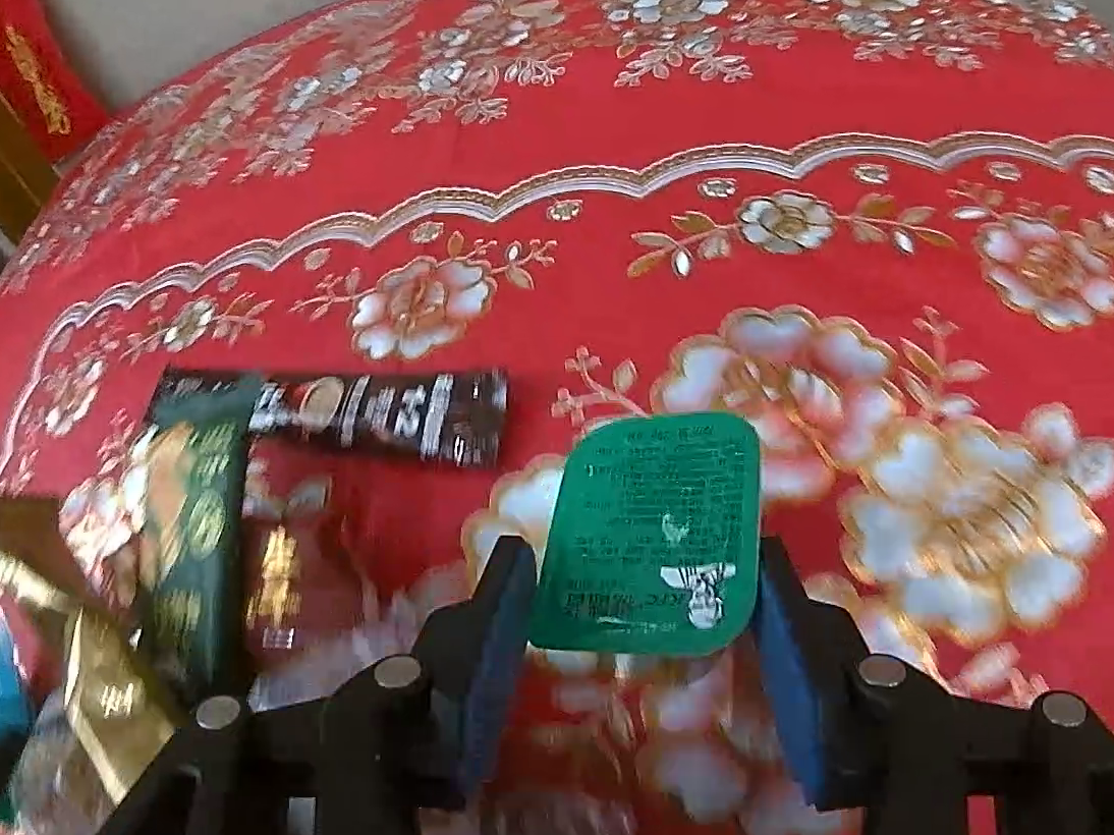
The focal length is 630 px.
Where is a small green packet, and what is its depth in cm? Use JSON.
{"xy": [654, 535], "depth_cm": 10.9}
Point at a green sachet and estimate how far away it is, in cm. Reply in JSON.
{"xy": [184, 489], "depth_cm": 12.5}
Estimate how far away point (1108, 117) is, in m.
0.191
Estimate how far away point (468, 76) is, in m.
0.266
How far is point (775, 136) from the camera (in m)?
0.205
